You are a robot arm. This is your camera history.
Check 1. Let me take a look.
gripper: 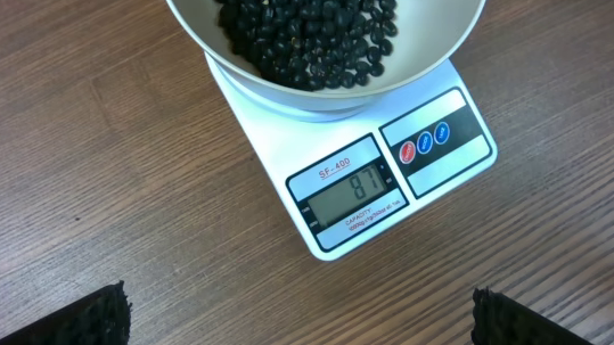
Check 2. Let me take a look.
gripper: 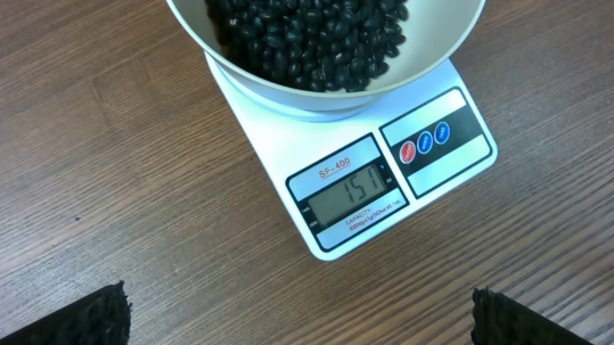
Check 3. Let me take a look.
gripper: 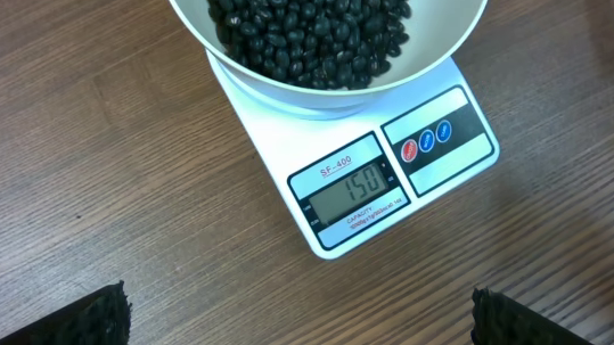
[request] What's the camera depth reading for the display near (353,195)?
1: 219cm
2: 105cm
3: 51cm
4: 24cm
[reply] 4
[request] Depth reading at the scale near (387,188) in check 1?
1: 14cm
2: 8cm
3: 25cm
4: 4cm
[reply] 3
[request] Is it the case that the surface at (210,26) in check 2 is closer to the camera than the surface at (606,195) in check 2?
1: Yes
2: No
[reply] 1
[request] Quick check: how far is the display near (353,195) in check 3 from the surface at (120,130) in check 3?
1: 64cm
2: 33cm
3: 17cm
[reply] 3
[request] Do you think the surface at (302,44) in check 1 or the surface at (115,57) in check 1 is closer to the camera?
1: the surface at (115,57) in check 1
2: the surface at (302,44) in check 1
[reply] 2
